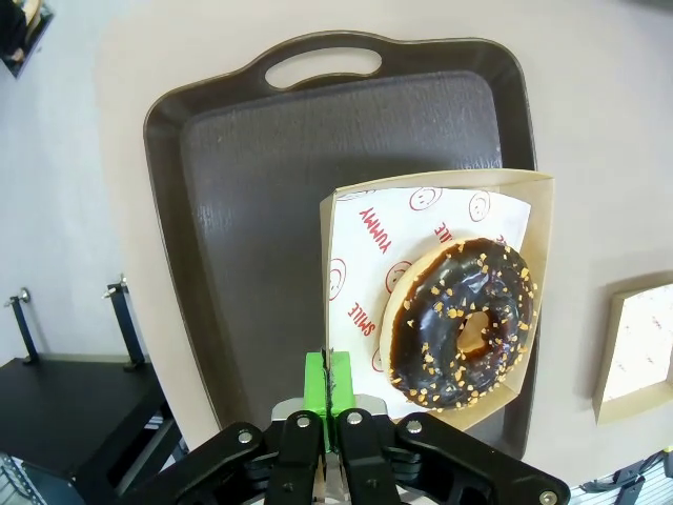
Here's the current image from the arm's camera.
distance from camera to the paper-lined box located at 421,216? 15.4 cm.
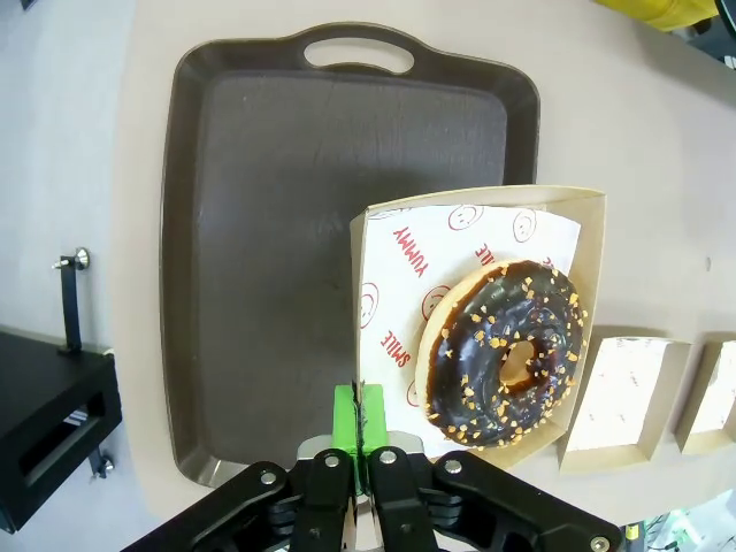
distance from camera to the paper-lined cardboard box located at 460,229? 15.1 cm.
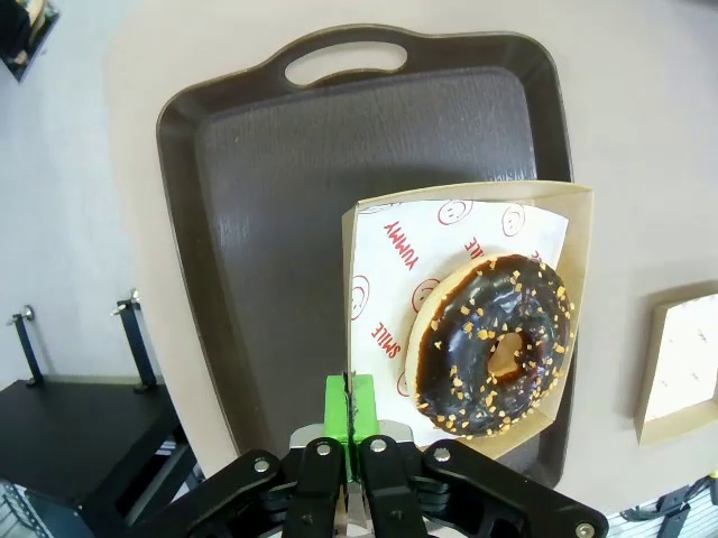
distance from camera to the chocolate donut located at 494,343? 16.0 cm.
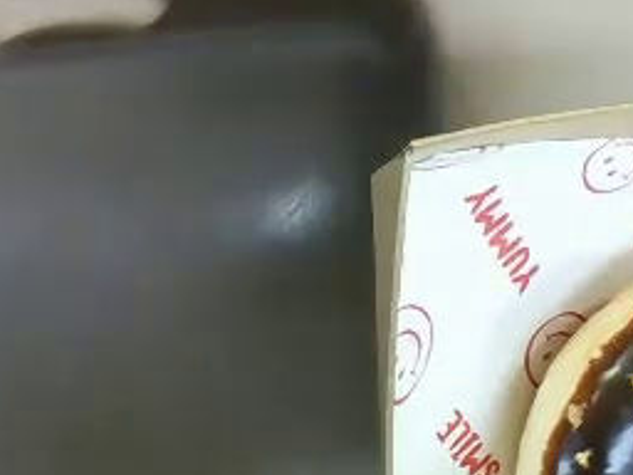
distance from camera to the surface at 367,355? 35.2 cm.
